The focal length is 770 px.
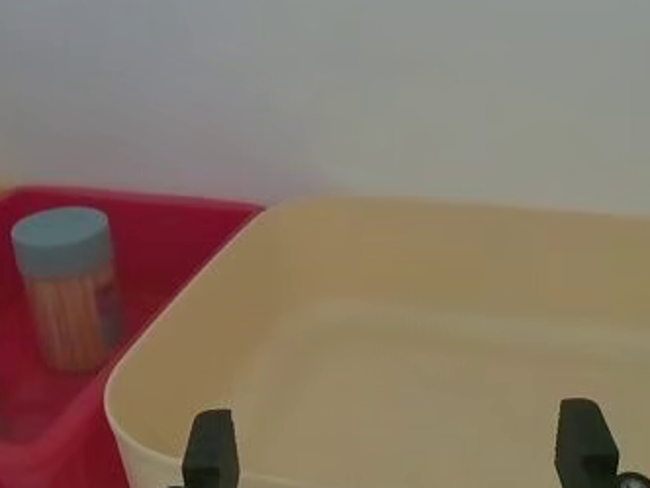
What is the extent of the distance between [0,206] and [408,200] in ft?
0.840

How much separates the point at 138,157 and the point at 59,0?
102 millimetres

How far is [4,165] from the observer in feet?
1.759

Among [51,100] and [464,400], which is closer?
[464,400]

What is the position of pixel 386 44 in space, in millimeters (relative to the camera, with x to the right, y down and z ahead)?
(33, -105, 408)

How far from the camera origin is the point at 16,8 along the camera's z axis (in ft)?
1.551

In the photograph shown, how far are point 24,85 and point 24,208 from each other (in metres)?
0.079

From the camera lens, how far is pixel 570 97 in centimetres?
40.0

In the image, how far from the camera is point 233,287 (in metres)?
0.404

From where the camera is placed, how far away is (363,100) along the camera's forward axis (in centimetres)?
42.9

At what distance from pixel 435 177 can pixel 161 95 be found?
171mm

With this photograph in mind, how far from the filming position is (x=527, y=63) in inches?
15.60

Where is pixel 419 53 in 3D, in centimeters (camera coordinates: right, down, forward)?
(5.0, -10.0, 40.7)

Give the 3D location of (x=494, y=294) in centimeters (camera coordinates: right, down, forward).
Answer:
(10.1, 3.0, 45.5)

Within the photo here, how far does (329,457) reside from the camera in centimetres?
37.2

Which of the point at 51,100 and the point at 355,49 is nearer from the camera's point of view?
the point at 355,49

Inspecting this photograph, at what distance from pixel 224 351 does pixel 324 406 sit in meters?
0.061

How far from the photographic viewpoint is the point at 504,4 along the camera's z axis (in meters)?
0.383

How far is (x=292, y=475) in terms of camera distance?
361 mm

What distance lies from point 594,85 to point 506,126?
5.0cm
